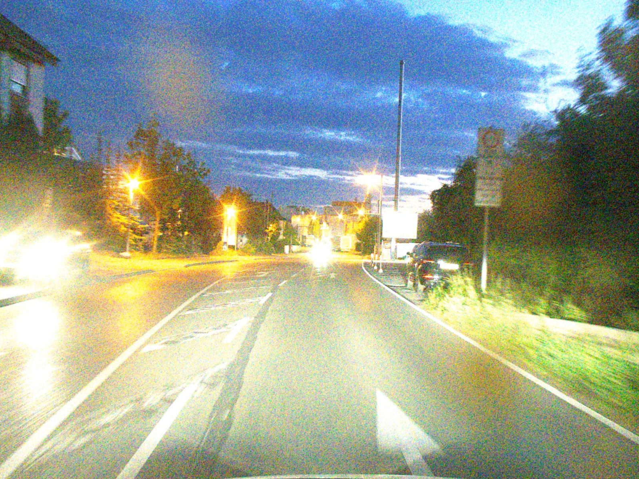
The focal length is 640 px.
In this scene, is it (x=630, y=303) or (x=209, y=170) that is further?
(x=209, y=170)

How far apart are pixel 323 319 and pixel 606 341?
6.31 meters

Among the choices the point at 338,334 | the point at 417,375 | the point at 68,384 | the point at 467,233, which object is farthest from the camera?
the point at 467,233

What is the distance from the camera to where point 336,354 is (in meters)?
8.83

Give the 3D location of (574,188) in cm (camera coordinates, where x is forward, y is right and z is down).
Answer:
(1789, 705, -134)

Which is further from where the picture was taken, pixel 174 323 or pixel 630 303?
pixel 630 303

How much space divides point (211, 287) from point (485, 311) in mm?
11181

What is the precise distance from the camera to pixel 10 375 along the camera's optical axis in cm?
690

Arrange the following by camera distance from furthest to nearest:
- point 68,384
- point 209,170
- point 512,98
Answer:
point 209,170 > point 512,98 > point 68,384

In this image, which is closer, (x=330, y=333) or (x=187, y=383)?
(x=187, y=383)

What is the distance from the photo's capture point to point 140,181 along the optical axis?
42.3 metres

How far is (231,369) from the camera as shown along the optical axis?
7606 mm

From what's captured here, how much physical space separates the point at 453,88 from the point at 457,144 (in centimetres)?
118

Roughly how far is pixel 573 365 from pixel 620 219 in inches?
306

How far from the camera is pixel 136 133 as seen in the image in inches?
1639

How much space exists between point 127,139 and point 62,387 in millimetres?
37594

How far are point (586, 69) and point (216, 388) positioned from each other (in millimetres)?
9107

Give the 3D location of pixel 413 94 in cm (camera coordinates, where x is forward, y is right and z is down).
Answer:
(1426, 209, -307)

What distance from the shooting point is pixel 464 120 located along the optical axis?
46.7 ft

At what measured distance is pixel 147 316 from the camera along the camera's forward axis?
12.4m

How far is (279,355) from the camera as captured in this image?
8.61 metres

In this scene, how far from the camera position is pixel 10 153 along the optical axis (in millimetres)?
21496

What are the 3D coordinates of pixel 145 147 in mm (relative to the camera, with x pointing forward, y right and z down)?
(42318, -11454, -5778)
